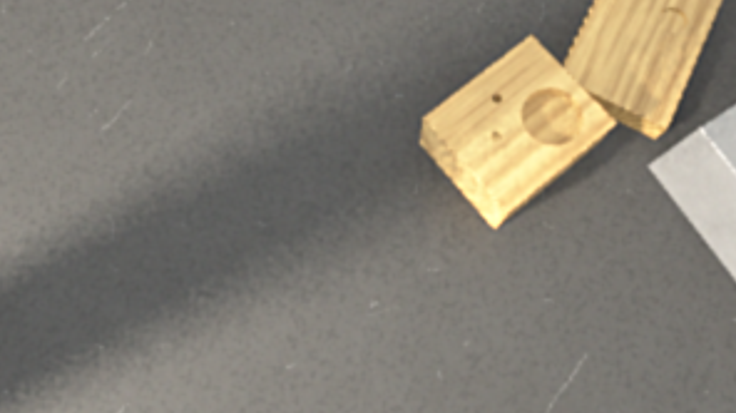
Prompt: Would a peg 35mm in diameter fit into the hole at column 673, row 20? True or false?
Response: false

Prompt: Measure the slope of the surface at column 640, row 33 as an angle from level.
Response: about 0 deg

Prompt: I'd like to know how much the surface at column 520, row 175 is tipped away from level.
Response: about 1 deg

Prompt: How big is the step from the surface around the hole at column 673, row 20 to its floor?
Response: about 3mm

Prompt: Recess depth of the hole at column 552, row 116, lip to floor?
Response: about 10mm

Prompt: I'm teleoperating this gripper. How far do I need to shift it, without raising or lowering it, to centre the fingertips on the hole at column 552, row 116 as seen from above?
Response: about 182mm

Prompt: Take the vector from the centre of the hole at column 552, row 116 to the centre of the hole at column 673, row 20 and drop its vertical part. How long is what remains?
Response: about 123mm

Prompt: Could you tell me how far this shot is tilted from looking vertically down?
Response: about 14 deg

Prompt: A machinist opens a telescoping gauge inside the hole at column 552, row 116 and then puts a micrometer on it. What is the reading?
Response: about 37mm

